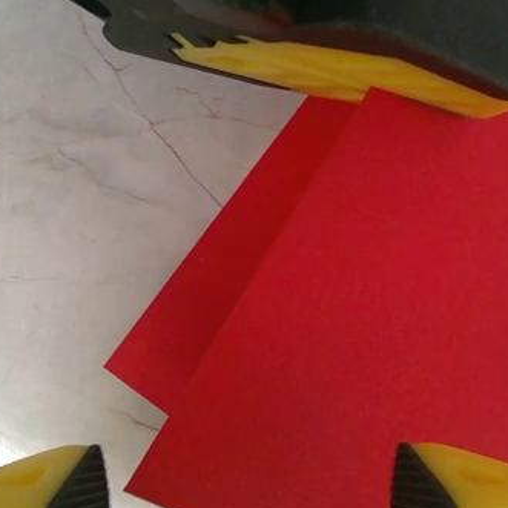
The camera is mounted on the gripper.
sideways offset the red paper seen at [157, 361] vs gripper 2.0 cm to the left.
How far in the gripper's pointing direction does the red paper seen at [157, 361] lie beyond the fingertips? Approx. 4.1 cm.
